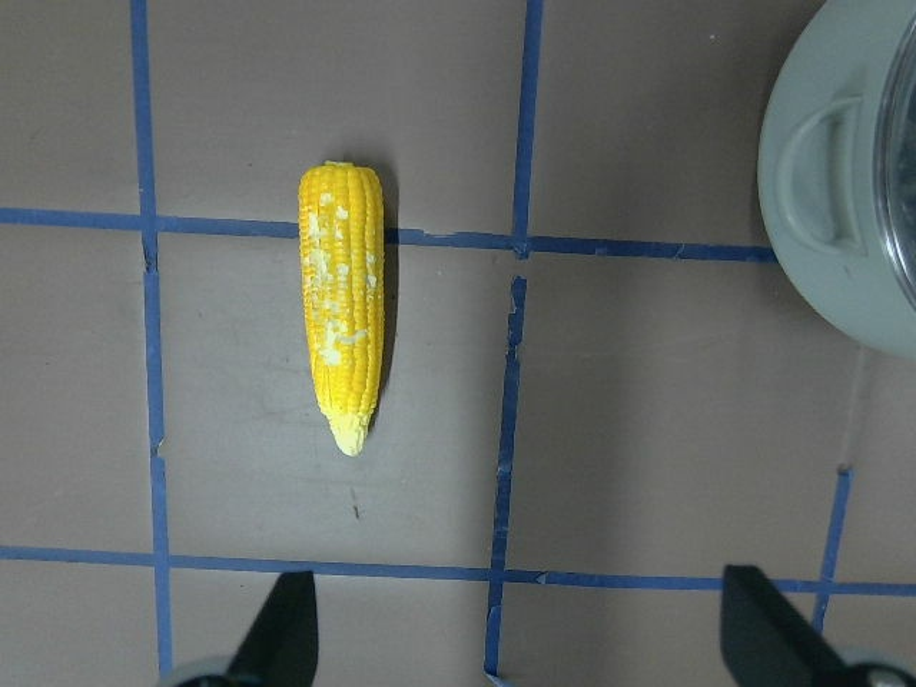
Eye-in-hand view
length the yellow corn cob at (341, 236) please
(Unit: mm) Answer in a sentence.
Judging from the image, the yellow corn cob at (341, 236) is about 179 mm long.
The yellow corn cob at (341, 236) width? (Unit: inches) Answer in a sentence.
From the image, the width of the yellow corn cob at (341, 236) is estimated at 1.8 in.
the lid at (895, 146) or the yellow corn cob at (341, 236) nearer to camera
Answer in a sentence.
Between the lid at (895, 146) and the yellow corn cob at (341, 236), the lens is nearest to the lid.
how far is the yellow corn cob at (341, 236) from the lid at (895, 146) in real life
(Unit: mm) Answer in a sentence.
The lid at (895, 146) and the yellow corn cob at (341, 236) are 276 mm apart.
